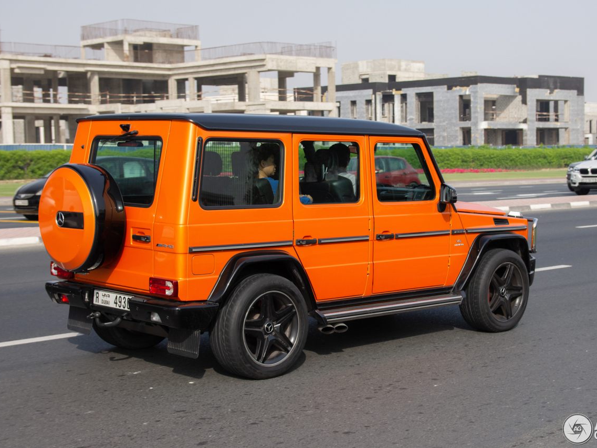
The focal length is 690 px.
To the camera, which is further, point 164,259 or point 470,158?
point 470,158

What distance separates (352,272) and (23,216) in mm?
15691

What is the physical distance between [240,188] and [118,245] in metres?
0.96

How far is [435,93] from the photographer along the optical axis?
76.4 metres

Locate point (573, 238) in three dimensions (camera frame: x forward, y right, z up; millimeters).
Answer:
(13465, 5378, -287)

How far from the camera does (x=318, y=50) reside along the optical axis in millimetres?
62831

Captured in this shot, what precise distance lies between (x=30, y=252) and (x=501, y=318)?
8509 millimetres

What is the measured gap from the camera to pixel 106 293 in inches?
200

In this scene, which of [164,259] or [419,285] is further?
[419,285]

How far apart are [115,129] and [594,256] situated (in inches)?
343

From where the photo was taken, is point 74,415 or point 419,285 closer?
point 74,415

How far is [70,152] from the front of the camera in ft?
124

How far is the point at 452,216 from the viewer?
611 centimetres

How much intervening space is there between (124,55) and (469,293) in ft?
217

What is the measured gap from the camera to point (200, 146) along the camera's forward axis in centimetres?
472

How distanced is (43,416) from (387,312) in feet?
8.76

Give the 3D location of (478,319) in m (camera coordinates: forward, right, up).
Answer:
(6.28, 1.64, -0.87)

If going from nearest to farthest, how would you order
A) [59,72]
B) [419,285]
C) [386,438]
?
[386,438]
[419,285]
[59,72]

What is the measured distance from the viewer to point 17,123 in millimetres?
71296

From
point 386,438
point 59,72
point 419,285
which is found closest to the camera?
point 386,438

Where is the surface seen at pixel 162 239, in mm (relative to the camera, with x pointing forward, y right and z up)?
(4695, -922, -107)

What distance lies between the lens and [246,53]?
6191 cm

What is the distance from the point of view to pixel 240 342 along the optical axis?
190 inches
